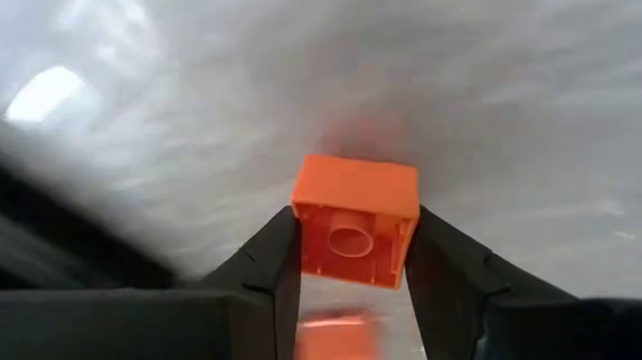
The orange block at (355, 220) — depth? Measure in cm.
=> 9.1
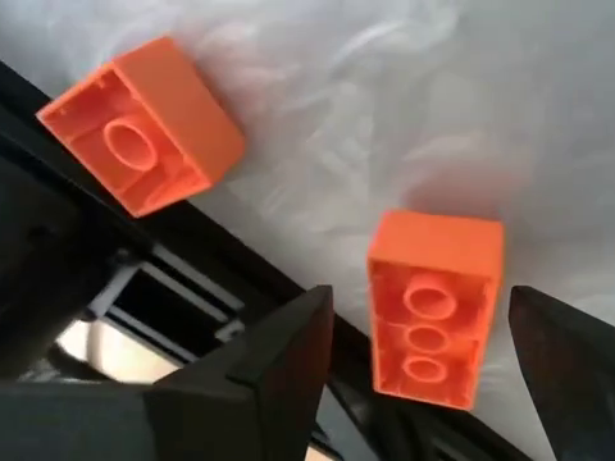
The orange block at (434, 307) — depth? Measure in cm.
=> 10.9
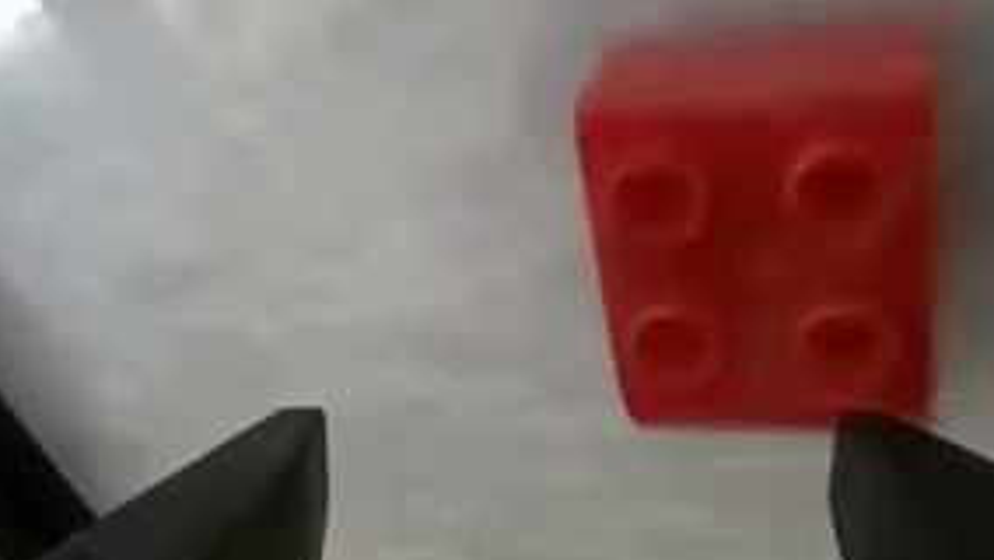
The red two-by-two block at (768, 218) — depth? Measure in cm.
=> 11.0
